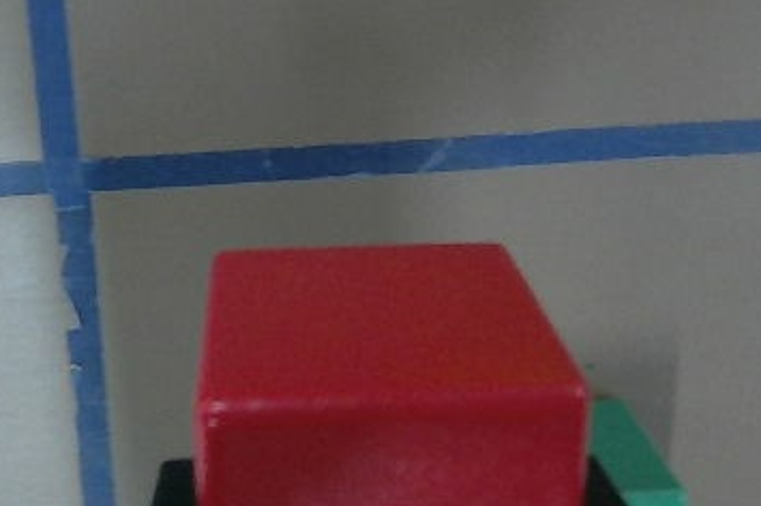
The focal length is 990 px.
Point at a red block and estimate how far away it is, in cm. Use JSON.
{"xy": [395, 399], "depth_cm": 12.4}
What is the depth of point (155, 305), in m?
0.289
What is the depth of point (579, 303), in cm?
29.8
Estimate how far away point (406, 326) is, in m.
0.140
